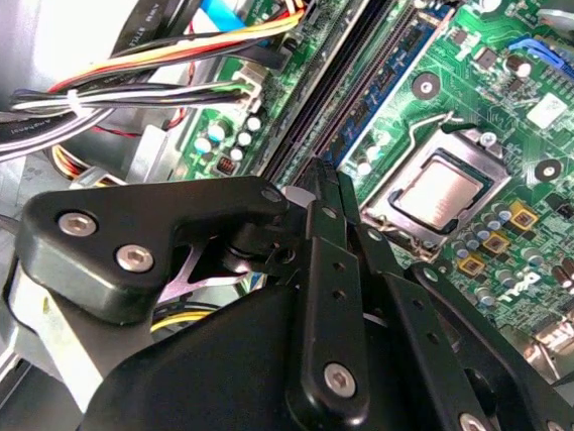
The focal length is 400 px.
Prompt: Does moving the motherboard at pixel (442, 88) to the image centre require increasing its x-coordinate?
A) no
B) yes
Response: A

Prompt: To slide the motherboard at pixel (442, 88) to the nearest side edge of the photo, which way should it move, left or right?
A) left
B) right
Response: B

